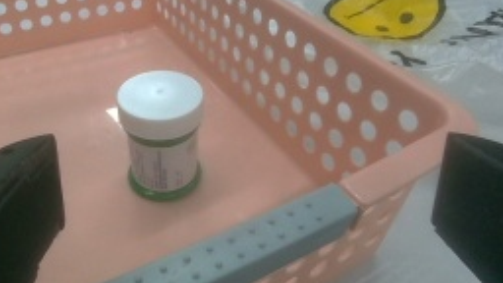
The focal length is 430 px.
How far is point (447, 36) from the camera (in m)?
0.364
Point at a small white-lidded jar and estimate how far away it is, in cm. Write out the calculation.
Position in the image: (158, 95)
Endpoints: (161, 71), (161, 199)
Apparent size = 199 - 71 = 128 px
True size ≈ 6.5 cm
Depth = focal length * true size / apparent size = 430 * 6.5 / 128 = 21.8 cm
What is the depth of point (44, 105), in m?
0.284
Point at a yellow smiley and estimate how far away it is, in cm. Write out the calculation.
Position in the image: (391, 6)
Endpoints: (331, 1), (443, 1)
Apparent size = 443 - 331 = 112 px
True size ≈ 9.9 cm
Depth = focal length * true size / apparent size = 430 * 9.9 / 112 = 38.0 cm
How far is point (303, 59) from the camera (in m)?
0.213
